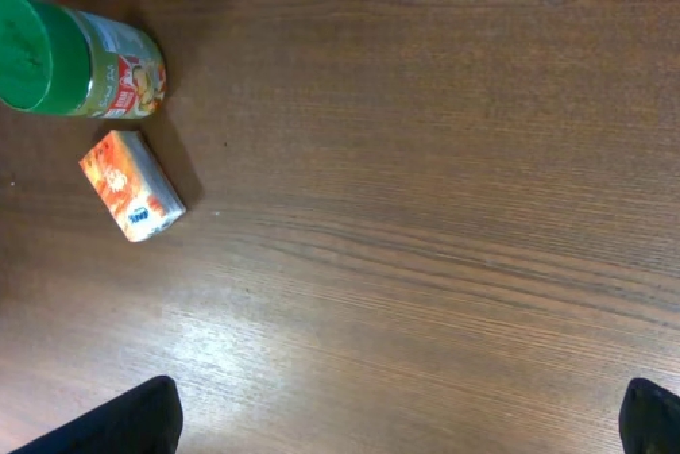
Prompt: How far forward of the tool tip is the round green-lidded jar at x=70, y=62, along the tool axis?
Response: About 20.7 cm.

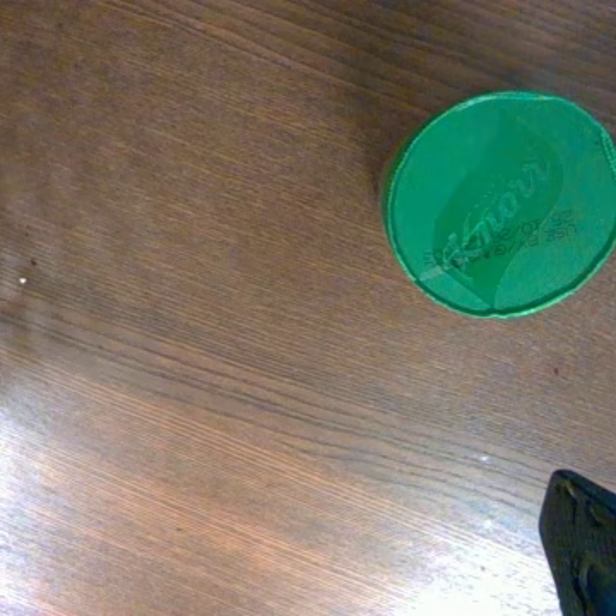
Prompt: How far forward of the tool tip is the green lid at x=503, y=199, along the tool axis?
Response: About 8.5 cm.

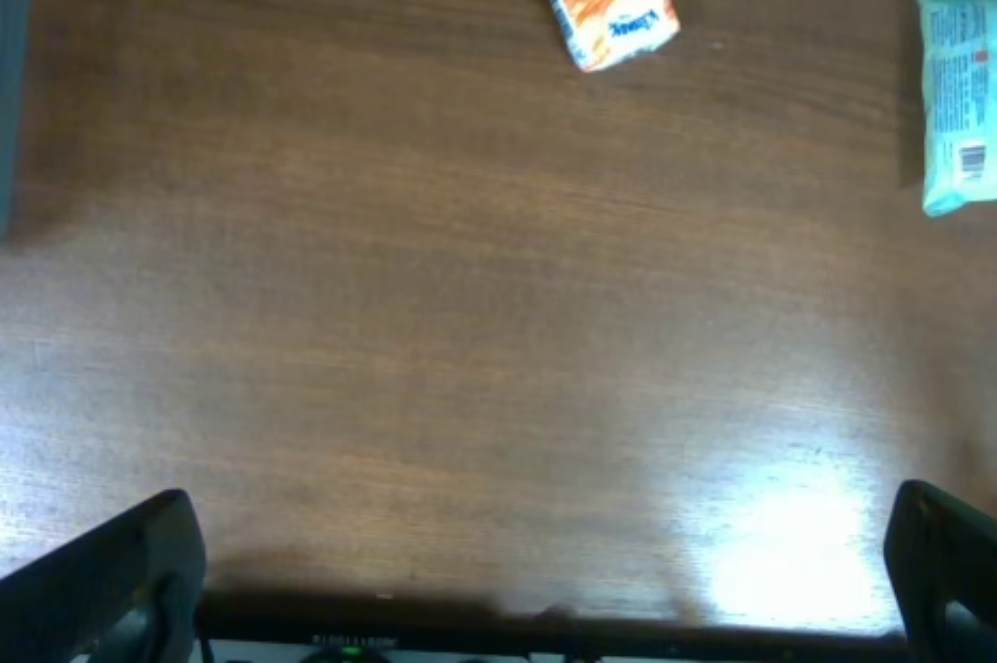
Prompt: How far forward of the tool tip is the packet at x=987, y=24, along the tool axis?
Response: About 32.1 cm.

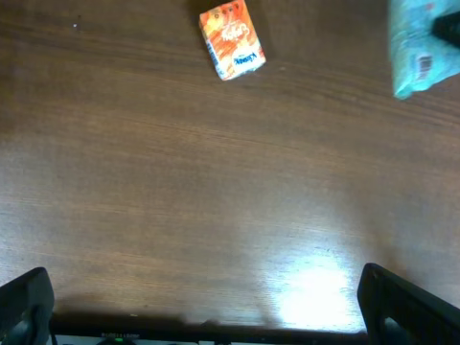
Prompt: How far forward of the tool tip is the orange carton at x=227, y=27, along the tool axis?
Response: About 30.5 cm.

